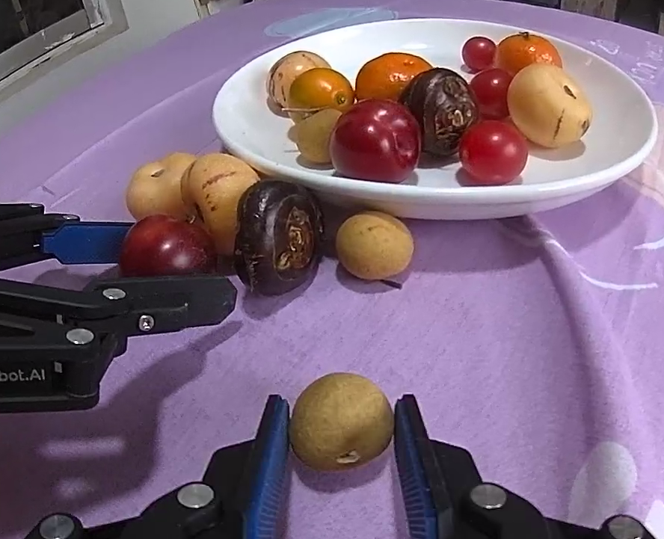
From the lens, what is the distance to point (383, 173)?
0.192 metres

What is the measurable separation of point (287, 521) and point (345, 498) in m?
0.019

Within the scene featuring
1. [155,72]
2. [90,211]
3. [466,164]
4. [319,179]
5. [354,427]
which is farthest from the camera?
[155,72]

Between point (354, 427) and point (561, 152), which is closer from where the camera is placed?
point (354, 427)

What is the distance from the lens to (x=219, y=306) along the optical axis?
15.3cm

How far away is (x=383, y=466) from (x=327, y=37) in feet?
1.039

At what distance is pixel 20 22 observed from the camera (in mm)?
1122

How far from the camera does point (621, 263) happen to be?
172 millimetres

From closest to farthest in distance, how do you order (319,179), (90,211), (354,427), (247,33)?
1. (354,427)
2. (319,179)
3. (90,211)
4. (247,33)

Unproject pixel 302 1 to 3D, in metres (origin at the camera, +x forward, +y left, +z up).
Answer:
(0.647, 0.049, 0.431)

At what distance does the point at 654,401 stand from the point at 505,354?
0.059 m

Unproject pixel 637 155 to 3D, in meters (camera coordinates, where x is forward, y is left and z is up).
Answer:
(0.165, -0.133, 0.052)

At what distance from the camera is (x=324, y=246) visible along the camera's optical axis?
203mm

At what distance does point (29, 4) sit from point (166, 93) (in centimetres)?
134.4

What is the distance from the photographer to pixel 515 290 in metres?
0.171

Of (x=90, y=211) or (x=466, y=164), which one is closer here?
(x=466, y=164)

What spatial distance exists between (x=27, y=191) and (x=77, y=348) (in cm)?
29.8

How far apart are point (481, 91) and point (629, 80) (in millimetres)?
104

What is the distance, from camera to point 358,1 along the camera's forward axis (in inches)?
23.35

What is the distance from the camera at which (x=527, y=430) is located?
0.423 ft

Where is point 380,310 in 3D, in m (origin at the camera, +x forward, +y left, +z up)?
(0.173, -0.019, -0.016)

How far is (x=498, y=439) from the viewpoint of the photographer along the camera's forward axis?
0.422ft

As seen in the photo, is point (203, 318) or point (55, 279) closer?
point (203, 318)
